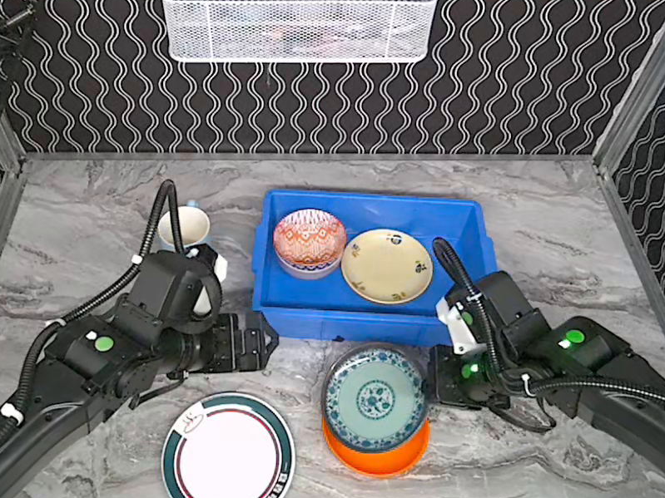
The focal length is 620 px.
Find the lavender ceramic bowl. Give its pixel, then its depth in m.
(299, 272), 0.978 m
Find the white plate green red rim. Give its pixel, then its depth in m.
(228, 458), 0.850 m
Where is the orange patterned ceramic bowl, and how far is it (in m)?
(305, 239), 1.046 m
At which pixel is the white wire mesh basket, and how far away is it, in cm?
(325, 0), 60.8 cm
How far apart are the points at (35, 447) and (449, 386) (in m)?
0.447
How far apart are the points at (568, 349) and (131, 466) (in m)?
0.592
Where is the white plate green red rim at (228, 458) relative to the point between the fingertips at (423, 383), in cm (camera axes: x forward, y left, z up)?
4.0, 25.7, -11.3
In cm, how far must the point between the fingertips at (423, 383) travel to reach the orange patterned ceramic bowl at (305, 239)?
33.0
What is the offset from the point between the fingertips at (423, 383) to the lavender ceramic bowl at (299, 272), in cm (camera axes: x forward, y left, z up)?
16.8, 15.6, 13.2
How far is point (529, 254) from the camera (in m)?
1.070
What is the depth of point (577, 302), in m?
1.026
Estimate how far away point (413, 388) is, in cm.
82.9
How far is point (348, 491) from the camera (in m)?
0.836
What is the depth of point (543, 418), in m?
0.899
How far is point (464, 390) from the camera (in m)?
0.703
